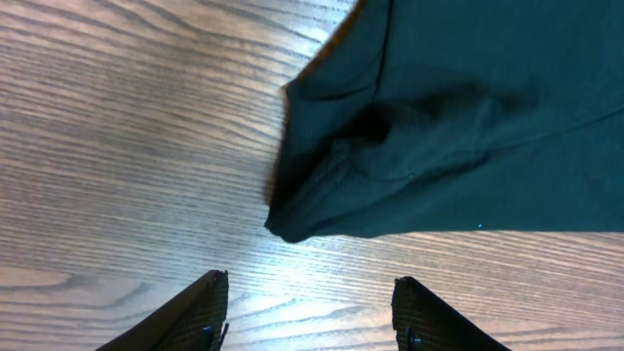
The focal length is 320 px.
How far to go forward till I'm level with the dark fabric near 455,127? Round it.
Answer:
That'd be 9 centimeters.
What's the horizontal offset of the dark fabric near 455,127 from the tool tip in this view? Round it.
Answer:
Something like 7 centimeters to the right.
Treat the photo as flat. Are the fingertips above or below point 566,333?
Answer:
The fingertips appear above point 566,333 in the photo.
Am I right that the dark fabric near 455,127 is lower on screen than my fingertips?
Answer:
No.
